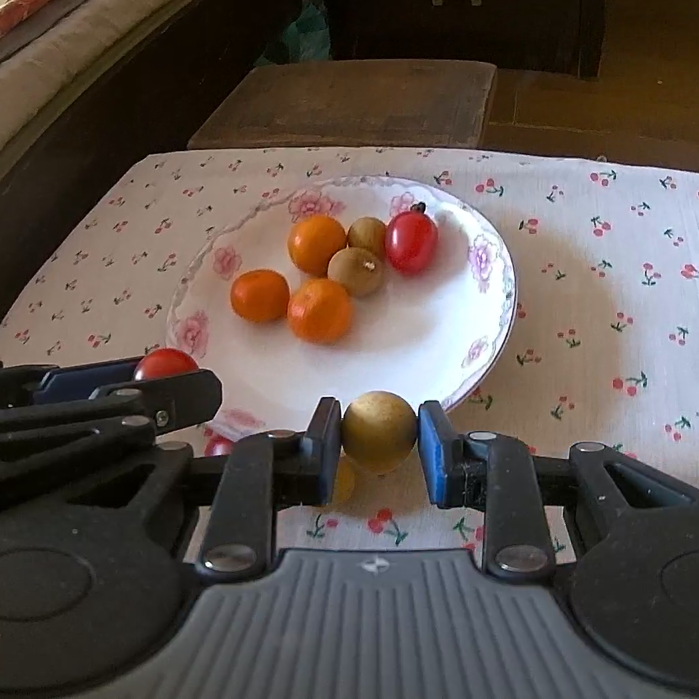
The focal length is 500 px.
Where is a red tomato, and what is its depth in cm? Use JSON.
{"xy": [412, 234], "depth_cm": 27.4}
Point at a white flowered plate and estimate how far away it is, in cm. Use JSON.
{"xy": [431, 333], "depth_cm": 26.0}
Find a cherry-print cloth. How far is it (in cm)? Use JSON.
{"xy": [675, 333], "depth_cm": 23.6}
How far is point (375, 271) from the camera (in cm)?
27.3
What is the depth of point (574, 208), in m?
0.307
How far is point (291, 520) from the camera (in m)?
0.213
